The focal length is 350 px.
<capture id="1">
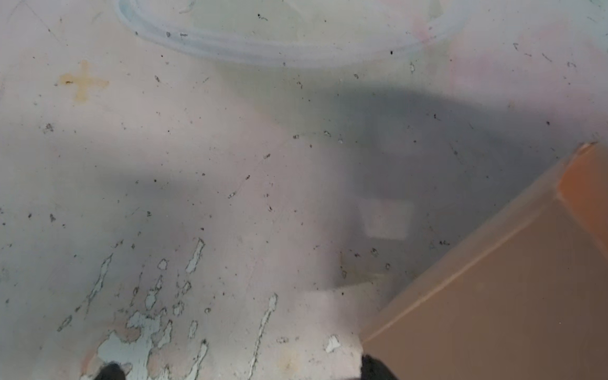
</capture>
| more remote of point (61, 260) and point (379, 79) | Point (379, 79). |
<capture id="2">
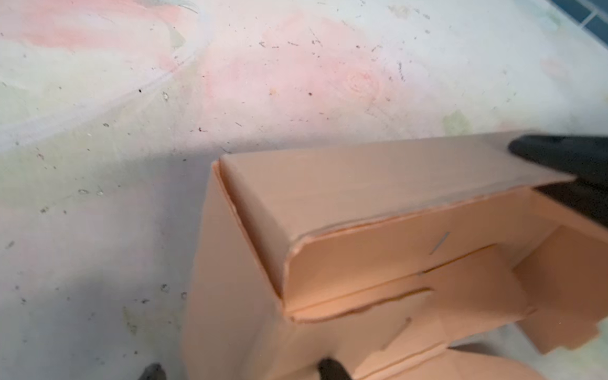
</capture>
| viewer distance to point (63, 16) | 9 inches. |
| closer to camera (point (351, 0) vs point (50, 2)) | Point (50, 2). |
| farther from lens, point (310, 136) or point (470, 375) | Point (310, 136). |
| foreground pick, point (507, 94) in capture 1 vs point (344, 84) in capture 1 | Point (344, 84) in capture 1. |
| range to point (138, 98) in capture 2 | 9 inches. |
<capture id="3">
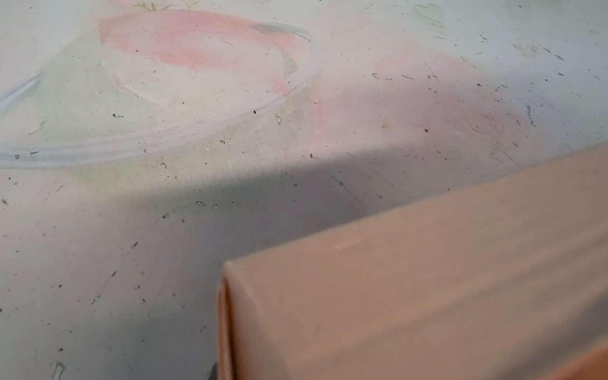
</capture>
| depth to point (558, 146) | 13 inches. |
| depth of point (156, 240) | 7 inches. |
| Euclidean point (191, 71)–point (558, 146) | 12 inches. |
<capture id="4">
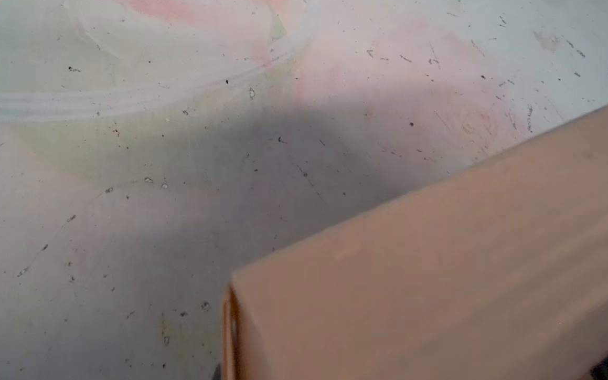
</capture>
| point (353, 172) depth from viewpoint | 9 inches. |
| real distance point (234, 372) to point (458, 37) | 13 inches. |
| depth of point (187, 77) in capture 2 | 10 inches. |
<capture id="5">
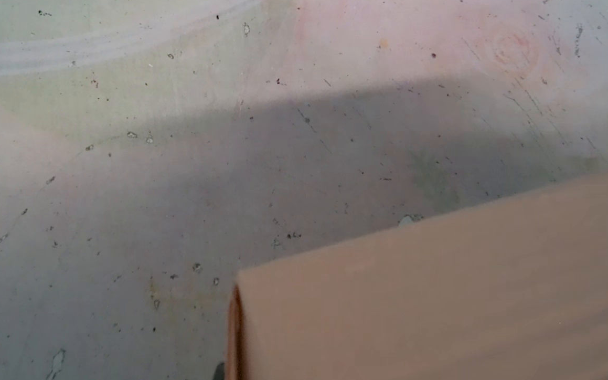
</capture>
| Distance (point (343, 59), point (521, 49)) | 5 inches. |
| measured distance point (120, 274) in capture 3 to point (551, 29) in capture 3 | 20 inches. |
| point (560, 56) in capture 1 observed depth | 13 inches. |
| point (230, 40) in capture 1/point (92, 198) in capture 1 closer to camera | Point (92, 198) in capture 1. |
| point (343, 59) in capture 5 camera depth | 8 inches. |
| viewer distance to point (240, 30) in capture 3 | 12 inches. |
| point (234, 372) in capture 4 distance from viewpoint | 3 inches. |
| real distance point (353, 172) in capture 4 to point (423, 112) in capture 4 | 3 inches. |
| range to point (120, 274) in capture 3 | 7 inches. |
